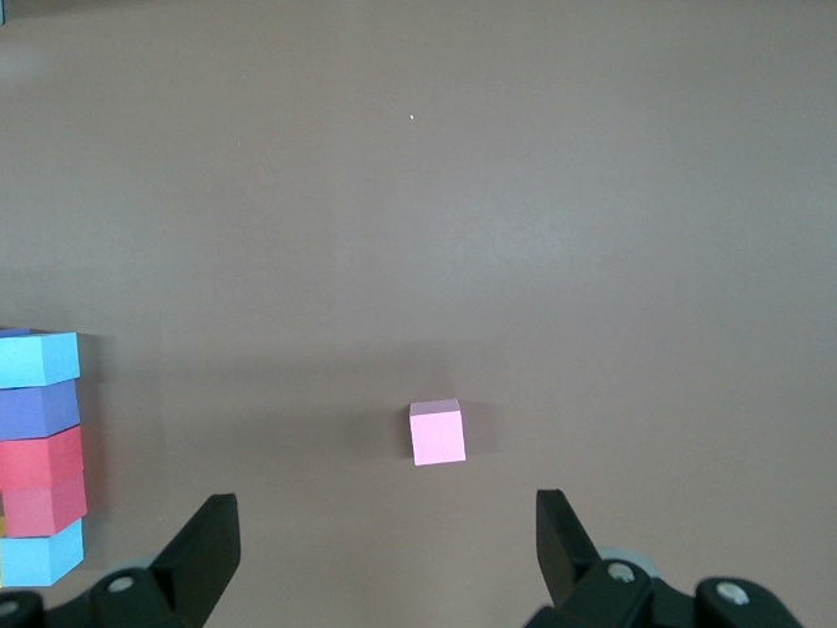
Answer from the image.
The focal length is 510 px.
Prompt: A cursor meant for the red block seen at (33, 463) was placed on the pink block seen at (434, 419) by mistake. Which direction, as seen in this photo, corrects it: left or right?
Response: Left.

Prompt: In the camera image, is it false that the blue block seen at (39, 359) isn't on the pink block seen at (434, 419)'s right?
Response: No.

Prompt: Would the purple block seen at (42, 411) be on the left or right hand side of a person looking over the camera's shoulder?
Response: Left.

